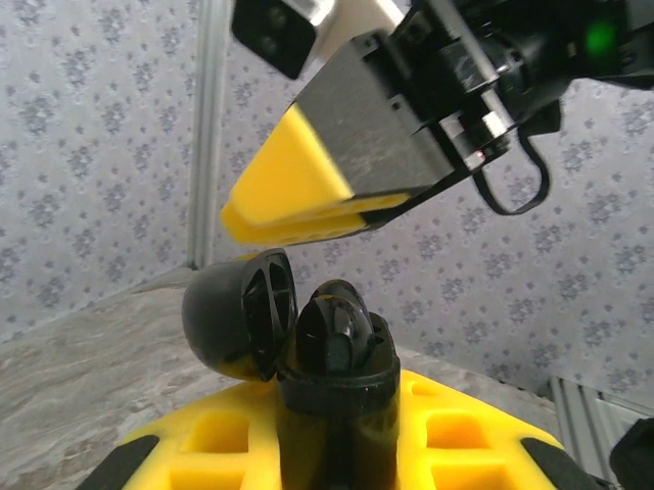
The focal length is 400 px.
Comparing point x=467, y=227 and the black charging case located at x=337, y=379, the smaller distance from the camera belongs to the black charging case located at x=337, y=379.
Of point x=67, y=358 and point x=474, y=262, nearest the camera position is point x=67, y=358.
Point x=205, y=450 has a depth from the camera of 7 cm.
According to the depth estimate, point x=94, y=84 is 58 cm from the camera.
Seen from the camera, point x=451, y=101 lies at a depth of 14 cm.
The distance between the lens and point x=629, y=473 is 35 cm.
